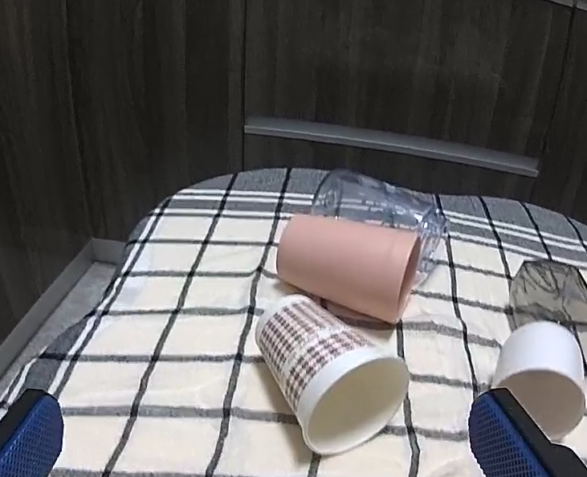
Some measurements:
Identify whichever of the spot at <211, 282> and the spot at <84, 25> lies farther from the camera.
The more distant is the spot at <84, 25>.
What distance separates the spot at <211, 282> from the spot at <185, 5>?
Around 25.1 inches, point to point.
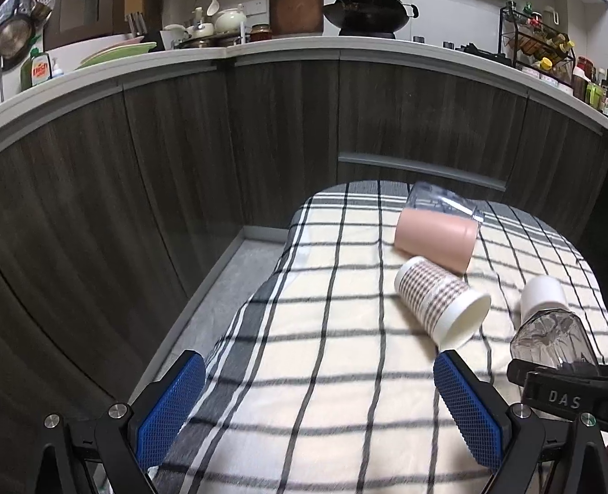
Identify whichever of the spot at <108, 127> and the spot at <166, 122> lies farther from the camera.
The more distant is the spot at <166, 122>.
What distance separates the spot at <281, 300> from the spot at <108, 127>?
Around 20.0 inches, point to point.
